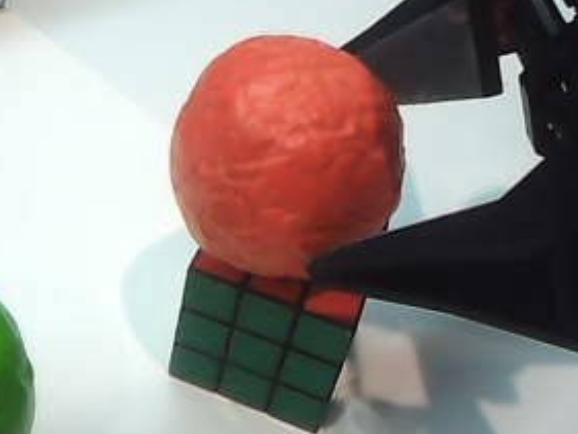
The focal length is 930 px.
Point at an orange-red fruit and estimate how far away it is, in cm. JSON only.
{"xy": [289, 159], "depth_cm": 25.8}
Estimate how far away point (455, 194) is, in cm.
43.8
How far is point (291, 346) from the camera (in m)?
0.306
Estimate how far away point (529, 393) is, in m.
0.356
